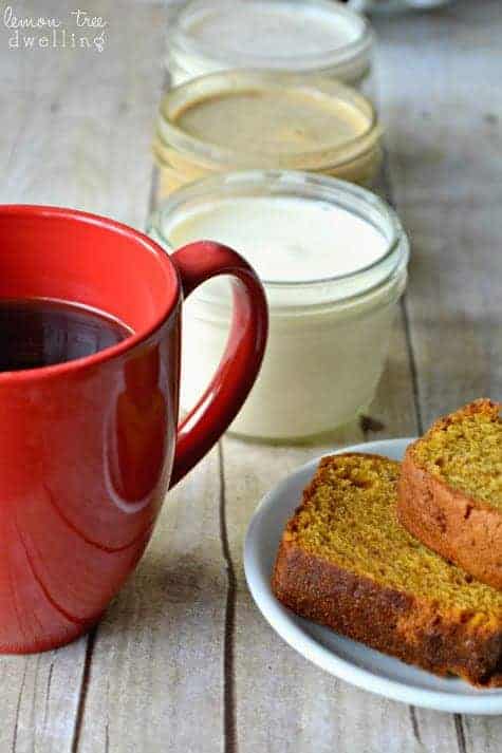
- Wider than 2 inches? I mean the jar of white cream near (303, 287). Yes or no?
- Yes
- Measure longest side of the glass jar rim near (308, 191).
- 3.5 inches end to end.
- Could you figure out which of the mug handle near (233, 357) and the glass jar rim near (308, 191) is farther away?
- That would be the glass jar rim.
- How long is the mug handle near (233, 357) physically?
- Roughly 2.9 inches.
